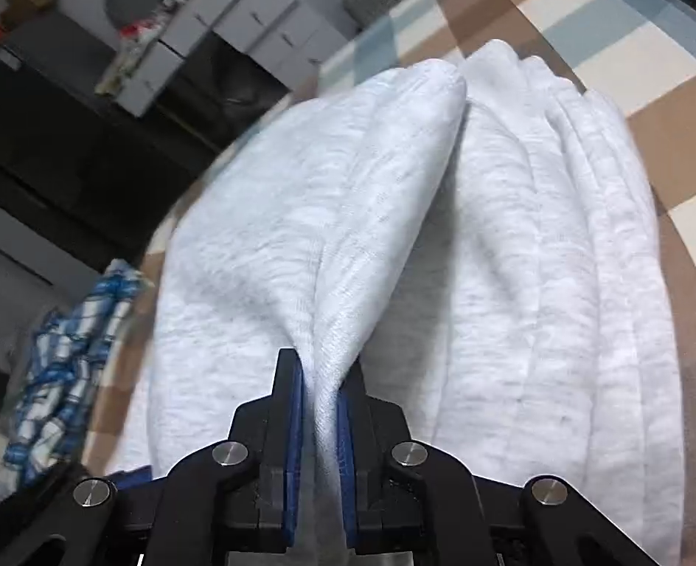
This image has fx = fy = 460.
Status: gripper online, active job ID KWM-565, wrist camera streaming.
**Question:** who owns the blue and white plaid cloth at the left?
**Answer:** I can't tell from the photo who owns the plaid cloth.

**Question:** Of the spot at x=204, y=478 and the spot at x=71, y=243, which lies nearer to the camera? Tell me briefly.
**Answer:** The spot at x=204, y=478 is closer to the camera.

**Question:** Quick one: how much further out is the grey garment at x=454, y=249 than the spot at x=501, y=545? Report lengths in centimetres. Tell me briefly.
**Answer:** My estimate is 9.2 cm.

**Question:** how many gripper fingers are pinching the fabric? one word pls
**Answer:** Two

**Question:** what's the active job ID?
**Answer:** The active job ID is KWM-565.

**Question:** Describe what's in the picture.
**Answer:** A black two-fingered gripper is pinching a fold of light grey fabric lying on a brown, white and blue checked surface, with a blue plaid cloth to the left and white drawers in the background.

